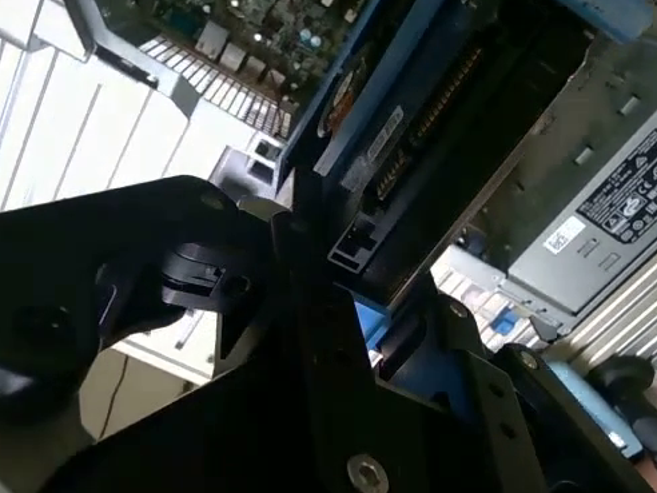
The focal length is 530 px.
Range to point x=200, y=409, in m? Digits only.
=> 0.072
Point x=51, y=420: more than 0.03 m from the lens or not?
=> Yes
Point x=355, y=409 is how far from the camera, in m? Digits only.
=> 0.074
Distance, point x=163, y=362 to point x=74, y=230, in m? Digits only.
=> 0.569
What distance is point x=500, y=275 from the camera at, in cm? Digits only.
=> 34.8
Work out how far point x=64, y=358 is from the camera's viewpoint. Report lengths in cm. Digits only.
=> 6.5
